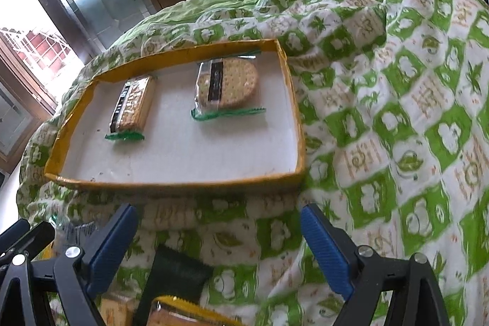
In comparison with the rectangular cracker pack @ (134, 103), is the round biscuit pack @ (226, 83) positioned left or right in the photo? Right.
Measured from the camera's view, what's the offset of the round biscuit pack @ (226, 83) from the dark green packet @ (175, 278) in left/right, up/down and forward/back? 4.6 centimeters right / 18.2 centimeters up / 8.3 centimeters forward.
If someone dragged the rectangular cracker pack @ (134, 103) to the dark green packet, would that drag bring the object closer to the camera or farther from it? Closer.
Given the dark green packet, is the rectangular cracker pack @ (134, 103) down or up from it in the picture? Up.
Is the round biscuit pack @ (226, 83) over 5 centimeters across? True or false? True.
